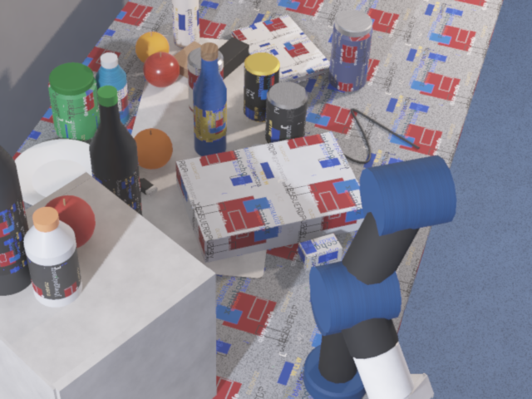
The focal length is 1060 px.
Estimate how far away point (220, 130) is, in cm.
190.4
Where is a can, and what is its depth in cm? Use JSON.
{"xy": [285, 112], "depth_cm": 189.1}
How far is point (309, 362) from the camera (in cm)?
159.6
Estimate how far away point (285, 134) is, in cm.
192.9
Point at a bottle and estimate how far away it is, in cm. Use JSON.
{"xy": [52, 259], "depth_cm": 127.6}
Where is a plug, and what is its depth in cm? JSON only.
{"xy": [147, 187], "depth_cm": 186.8}
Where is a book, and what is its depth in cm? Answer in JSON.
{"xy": [285, 47], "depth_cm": 215.5}
